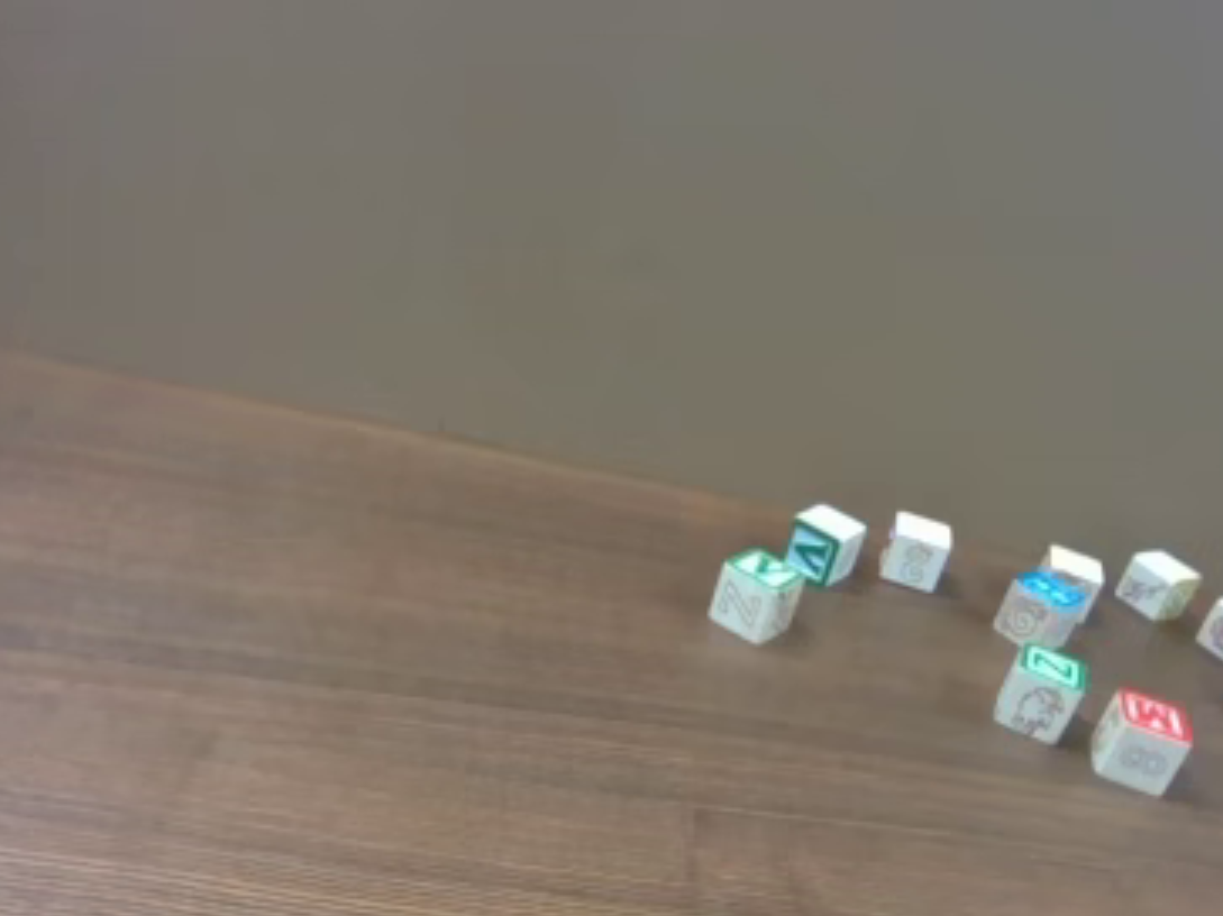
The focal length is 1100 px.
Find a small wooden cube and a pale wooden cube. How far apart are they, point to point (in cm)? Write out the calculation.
Small wooden cube: pixel (1042, 688), depth ≈ 48.4 cm
Pale wooden cube: pixel (1140, 735), depth ≈ 46.7 cm
Gap across the image ≈ 4.1 cm
Depth gap = 48.4 - 46.7 = 1.7 cm
Straight-line distance = √(gap across the image² + depth gap²) = √(4.1² + 1.7²) = 4.4 cm
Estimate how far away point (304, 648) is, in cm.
41.5
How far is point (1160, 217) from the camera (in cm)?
57.4
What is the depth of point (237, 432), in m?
0.557
